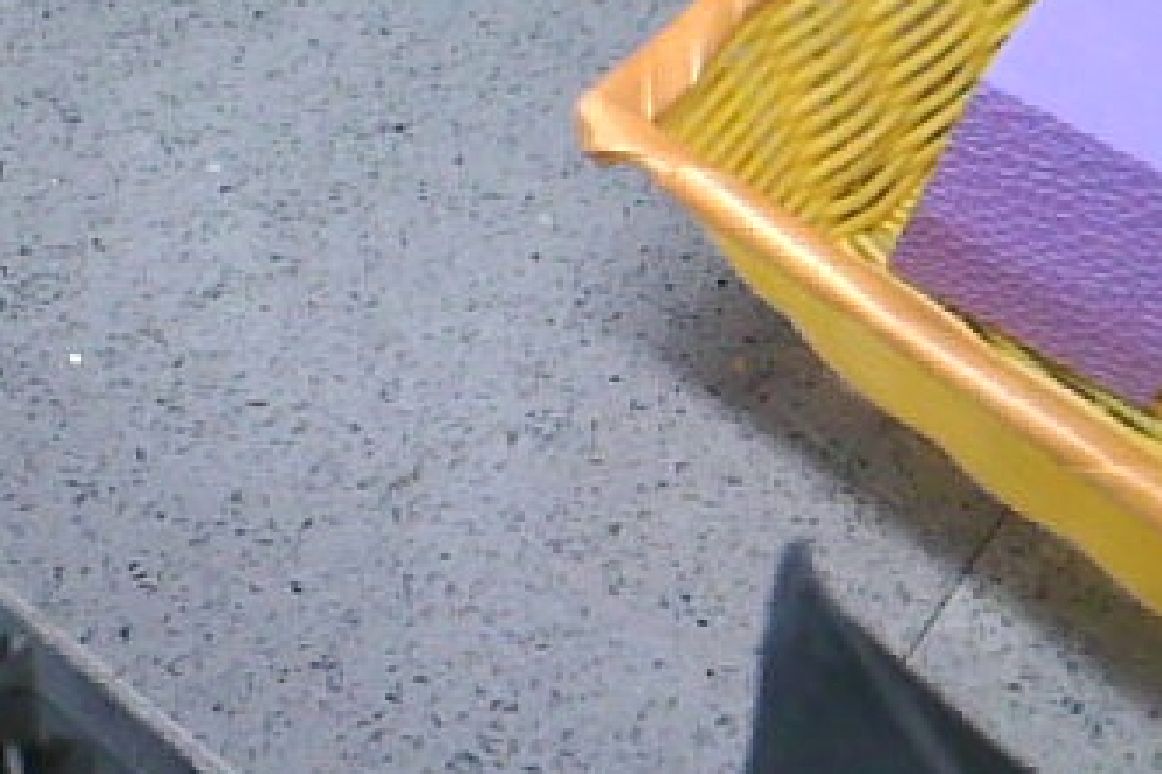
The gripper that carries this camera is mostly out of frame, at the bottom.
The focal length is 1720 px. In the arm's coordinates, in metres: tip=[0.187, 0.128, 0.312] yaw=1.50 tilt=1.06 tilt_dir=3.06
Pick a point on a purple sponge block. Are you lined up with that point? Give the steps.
Purple sponge block: at (1139, 162)
Where the gripper would land if lowered vertically: below the image
Offset right in the image ≈ 0.136 m
Offset up in the image ≈ 0.168 m
Image right, in the arm's axes = (cos(yaw), sin(yaw)) = (cos(1.50), sin(1.50)) = (0.071, 0.997)
Image up, in the arm's axes = (-sin(yaw), cos(yaw)) = (-0.997, 0.071)
Move = offset right × image right + offset up × image up = 0.136 × (0.071, 0.997) + 0.168 × (-0.997, 0.071) = (-0.158, 0.148) m
Goal = tip + move = (0.187, 0.128) + (-0.158, 0.148) = (0.029, 0.276) m
Length of the move = √((-0.158)² + 0.148²) = 0.216 m
Lined up (within 0.02 m)? 0.216 ≥ 0.02, so no
